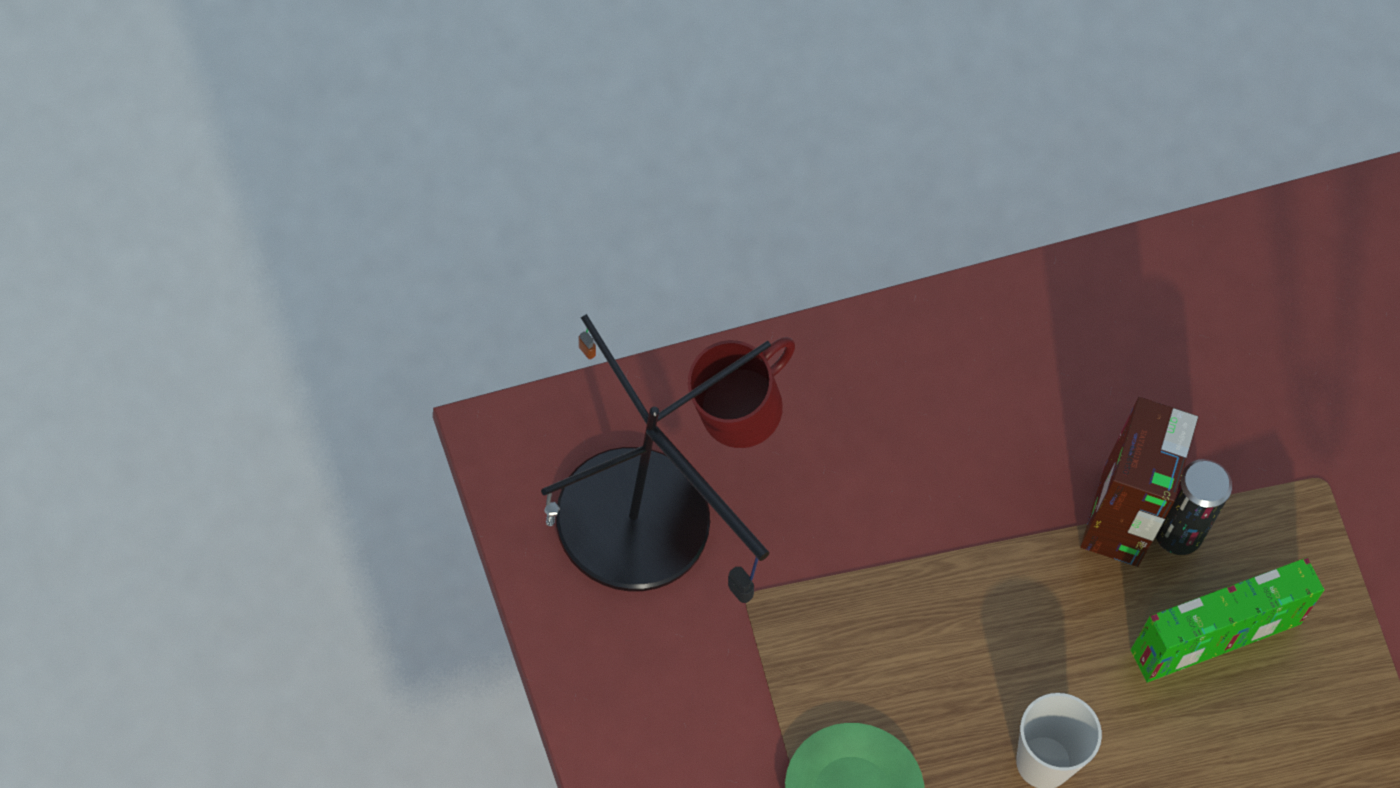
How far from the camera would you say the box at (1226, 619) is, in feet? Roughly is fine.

11 feet

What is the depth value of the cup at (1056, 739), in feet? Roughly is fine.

11 feet

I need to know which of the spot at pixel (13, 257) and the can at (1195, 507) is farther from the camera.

the spot at pixel (13, 257)

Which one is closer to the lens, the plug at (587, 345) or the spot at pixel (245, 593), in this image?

the plug at (587, 345)

